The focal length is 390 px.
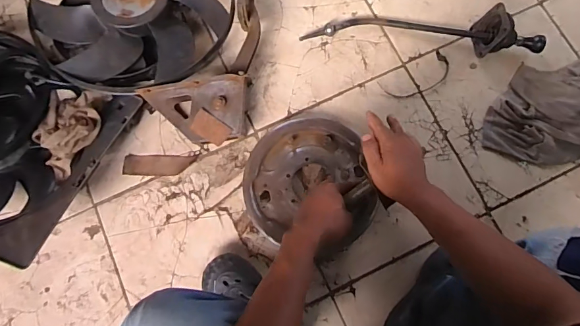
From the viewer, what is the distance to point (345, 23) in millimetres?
973

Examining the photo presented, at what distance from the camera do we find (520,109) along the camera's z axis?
879 millimetres

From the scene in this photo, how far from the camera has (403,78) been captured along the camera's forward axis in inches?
36.75

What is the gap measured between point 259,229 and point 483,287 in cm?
49.5

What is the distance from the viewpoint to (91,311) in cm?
80.8

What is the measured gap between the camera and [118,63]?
88.3 centimetres

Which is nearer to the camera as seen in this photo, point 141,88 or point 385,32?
point 141,88

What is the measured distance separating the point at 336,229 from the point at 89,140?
0.595m

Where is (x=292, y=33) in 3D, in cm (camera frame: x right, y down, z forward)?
(0.8, -32.4, 97.8)

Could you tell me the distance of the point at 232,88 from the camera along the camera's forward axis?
2.860 ft

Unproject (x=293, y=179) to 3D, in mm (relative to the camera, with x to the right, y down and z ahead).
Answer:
(10, 37, 868)

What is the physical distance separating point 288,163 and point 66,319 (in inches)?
20.96

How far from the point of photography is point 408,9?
98.3 centimetres

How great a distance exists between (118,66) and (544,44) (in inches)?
38.47

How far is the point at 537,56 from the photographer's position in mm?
923

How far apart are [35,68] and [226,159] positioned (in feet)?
1.554

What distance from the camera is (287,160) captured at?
34.34 inches

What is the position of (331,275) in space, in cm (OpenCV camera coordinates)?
(8.8, 23.6, 82.6)

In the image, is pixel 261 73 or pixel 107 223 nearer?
pixel 107 223

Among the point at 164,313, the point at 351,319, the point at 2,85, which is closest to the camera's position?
the point at 164,313

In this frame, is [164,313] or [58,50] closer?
[164,313]

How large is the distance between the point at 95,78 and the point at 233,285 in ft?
1.756

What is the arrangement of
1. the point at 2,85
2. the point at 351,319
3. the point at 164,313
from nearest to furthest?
the point at 164,313
the point at 351,319
the point at 2,85
